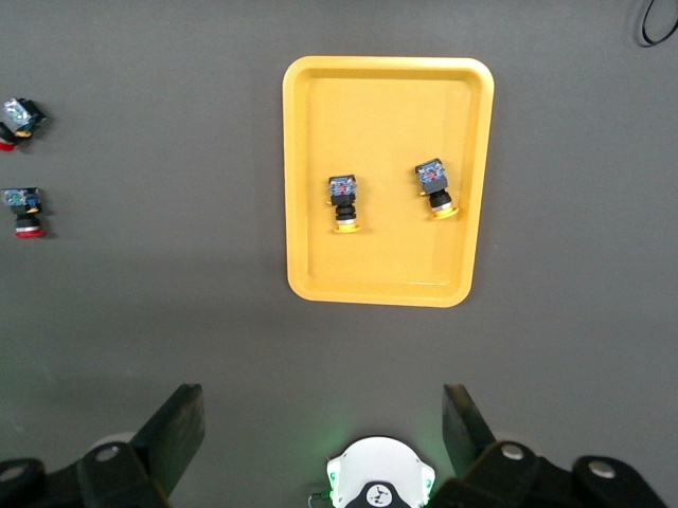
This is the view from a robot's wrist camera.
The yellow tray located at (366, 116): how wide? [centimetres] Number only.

26.5

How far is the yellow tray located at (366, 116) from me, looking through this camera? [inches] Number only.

21.8

